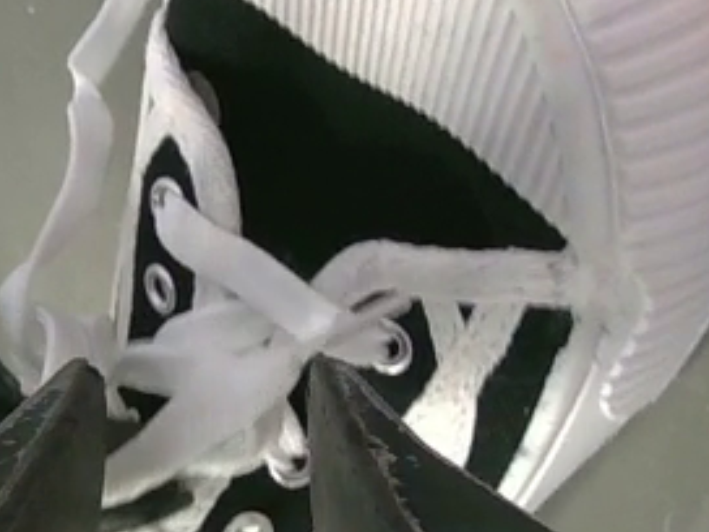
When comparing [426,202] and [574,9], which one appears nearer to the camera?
[574,9]

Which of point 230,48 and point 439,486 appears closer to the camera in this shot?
point 439,486

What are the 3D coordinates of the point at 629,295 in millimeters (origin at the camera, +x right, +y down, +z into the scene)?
(35, 4, 136)

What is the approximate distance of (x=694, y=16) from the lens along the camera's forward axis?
11.8cm

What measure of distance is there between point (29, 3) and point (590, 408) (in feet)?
0.656

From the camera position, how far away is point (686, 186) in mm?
128

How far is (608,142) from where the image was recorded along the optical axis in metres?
0.122

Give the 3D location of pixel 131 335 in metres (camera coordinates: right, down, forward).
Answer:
(-0.041, 0.013, 0.183)

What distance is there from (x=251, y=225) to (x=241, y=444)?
3.4 centimetres

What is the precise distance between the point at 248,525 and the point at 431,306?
5.5 cm

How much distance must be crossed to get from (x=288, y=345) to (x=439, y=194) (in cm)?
3.7

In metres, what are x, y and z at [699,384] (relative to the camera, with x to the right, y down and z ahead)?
(0.057, 0.020, 0.178)

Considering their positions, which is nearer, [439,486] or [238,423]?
[439,486]

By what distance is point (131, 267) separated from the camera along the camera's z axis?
0.180m

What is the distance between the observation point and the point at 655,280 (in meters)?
0.136

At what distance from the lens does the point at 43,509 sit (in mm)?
91

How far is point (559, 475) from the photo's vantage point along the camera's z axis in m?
0.174

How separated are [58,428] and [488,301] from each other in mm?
59

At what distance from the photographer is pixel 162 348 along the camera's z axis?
0.537ft

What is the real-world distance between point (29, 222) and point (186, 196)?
0.218 metres

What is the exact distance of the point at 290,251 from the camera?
0.157m
